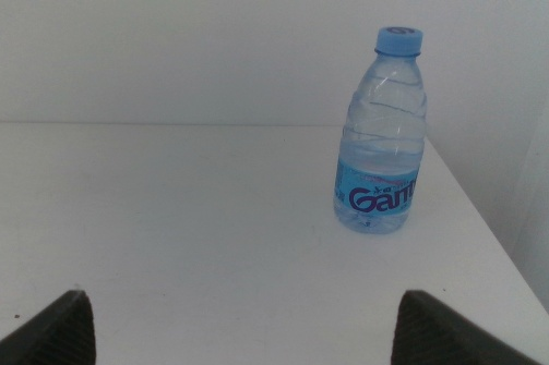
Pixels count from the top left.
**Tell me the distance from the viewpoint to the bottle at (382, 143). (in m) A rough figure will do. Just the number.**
0.39

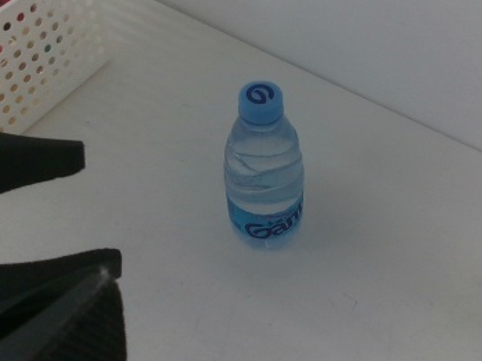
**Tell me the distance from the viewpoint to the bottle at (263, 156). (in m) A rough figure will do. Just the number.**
0.46

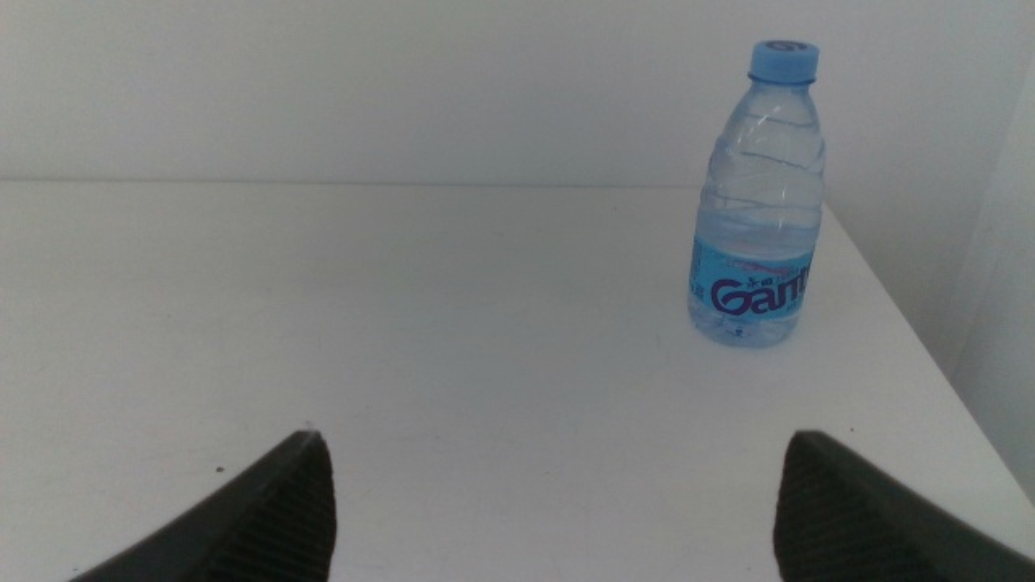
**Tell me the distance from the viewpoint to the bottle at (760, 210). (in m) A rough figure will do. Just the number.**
0.39

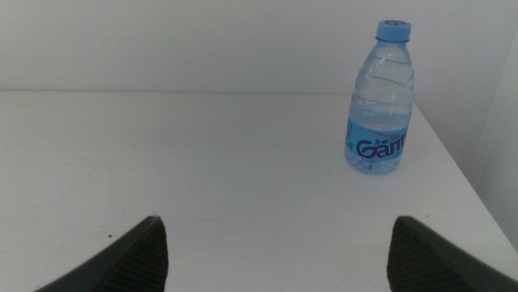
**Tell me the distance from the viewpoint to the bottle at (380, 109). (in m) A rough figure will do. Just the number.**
0.39

